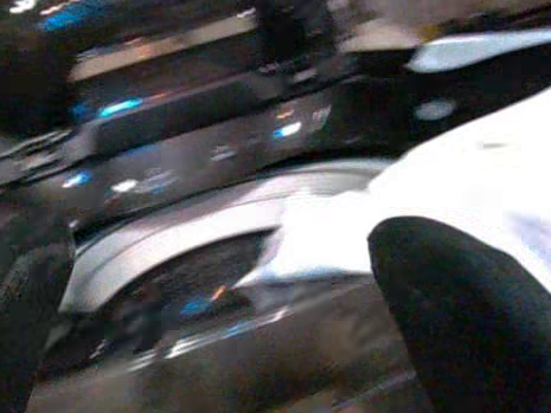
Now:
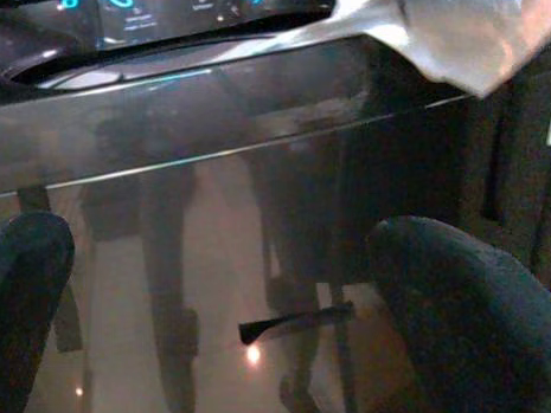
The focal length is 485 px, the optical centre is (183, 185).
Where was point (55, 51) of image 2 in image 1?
[76, 221]
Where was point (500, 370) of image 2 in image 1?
on the gripper
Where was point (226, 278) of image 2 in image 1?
out of view
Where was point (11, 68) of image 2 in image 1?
hidden
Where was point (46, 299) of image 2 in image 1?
on the gripper
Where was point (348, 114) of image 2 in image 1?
hidden
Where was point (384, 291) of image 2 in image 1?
on the gripper
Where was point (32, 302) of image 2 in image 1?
on the gripper
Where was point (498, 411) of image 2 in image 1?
on the gripper
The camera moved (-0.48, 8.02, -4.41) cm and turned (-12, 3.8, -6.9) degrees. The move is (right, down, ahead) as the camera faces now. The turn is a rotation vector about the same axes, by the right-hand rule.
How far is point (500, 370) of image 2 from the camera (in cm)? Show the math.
Same point in image 1: it moves with the camera, so can't triangulate
Estimated depth ≈ 6.3 cm
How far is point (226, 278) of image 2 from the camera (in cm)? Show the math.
Same point in image 1: out of view, so can't triangulate
Estimated depth ≈ 34.2 cm
